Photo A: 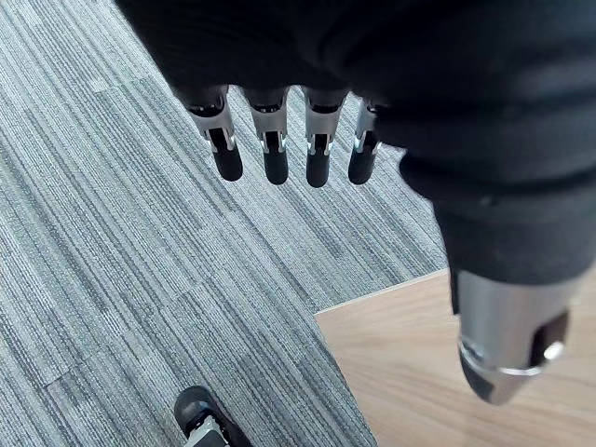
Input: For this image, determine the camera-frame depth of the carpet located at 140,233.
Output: Approx. 0.514 metres.
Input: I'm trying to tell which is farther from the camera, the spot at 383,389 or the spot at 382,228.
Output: The spot at 382,228.
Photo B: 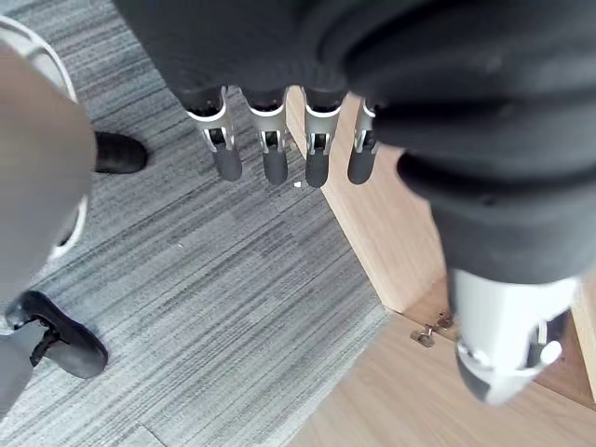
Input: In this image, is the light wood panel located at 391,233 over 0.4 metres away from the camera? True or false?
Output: True.
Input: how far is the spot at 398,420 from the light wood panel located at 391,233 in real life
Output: Approx. 0.373 metres.
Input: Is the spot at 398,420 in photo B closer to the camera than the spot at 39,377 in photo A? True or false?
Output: False.
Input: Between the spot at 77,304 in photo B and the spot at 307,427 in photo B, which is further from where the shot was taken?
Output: The spot at 307,427 in photo B.
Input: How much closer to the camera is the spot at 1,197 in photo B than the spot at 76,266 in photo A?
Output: 0.366 metres.
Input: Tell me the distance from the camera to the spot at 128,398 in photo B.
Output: Approx. 0.529 metres.
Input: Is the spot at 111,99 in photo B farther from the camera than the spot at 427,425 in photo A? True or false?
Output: True.
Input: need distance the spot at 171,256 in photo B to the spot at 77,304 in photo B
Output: Approx. 0.167 metres.
